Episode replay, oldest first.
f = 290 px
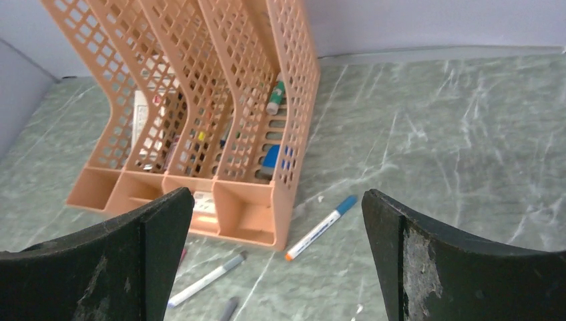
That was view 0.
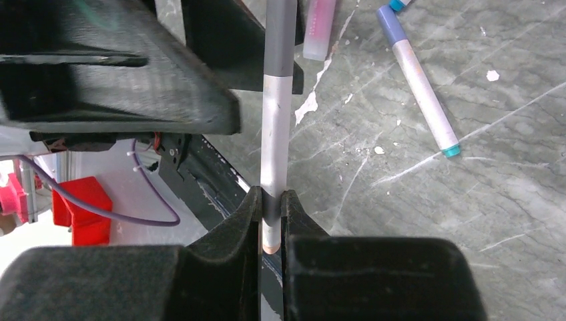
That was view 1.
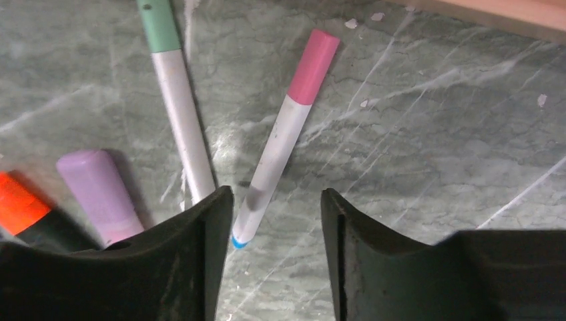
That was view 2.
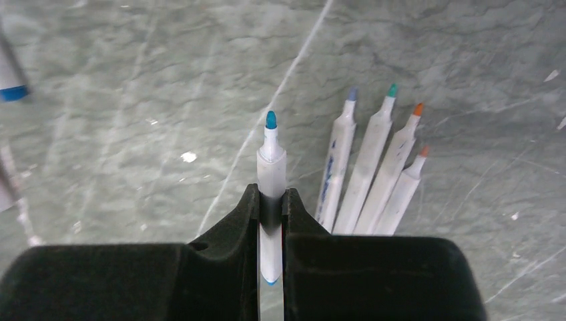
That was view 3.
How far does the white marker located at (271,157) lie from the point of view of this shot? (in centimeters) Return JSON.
{"answer_cm": 12.2}
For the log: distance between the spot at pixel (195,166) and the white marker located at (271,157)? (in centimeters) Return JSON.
{"answer_cm": 8.2}
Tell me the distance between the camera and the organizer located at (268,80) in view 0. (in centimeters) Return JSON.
{"answer_cm": 50.2}
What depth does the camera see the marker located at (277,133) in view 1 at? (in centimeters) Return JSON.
{"answer_cm": 12.8}
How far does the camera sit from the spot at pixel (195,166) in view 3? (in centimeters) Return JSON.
{"answer_cm": 18.5}
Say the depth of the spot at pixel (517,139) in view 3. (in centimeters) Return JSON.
{"answer_cm": 17.5}
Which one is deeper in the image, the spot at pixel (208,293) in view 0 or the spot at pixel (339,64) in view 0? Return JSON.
{"answer": "spot at pixel (339,64) in view 0"}
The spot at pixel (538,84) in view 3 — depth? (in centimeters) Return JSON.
{"answer_cm": 16.1}
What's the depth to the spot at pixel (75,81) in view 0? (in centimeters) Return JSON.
{"answer_cm": 73.9}
